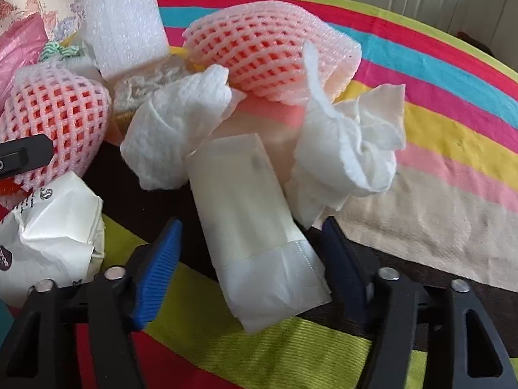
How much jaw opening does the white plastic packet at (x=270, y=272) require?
3.8 cm
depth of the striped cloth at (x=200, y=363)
9.0 cm
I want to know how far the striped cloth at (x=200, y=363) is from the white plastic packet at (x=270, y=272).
6.0 cm
